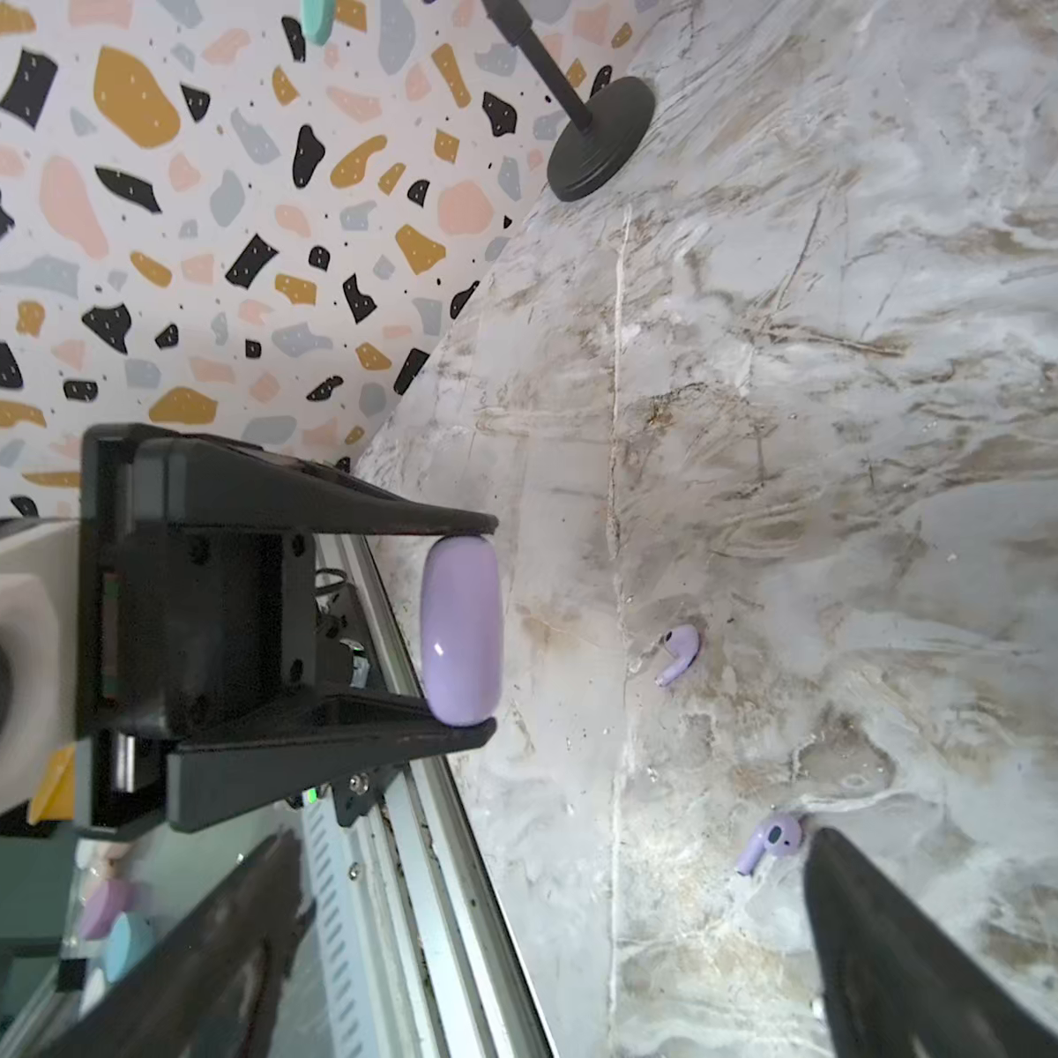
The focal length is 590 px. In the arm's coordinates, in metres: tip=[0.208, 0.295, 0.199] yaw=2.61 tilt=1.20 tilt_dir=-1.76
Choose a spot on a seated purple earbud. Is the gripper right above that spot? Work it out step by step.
Seated purple earbud: pixel (779, 835)
Going straight down, the gripper lands at: (876, 915)
Gap right in the picture ≈ -0.024 m
Gap up in the picture ≈ 0.024 m
Picture right, in the arm's axes = (cos(yaw), sin(yaw)) = (cos(2.61), sin(2.61)) = (-0.862, 0.507)
Picture up, in the arm's axes = (-sin(yaw), cos(yaw)) = (-0.507, -0.862)
Move = gap right × picture right + gap up × picture up = -0.024 × (-0.862, 0.507) + 0.024 × (-0.507, -0.862) = (0.009, -0.033) m
New position = tip + move = (0.208, 0.295) + (0.009, -0.033) = (0.217, 0.262) m
Length of the move = √(0.009² + (-0.033)²) = 0.034 m
Lined up (within 0.02 m)? 0.034 ≥ 0.02, so no
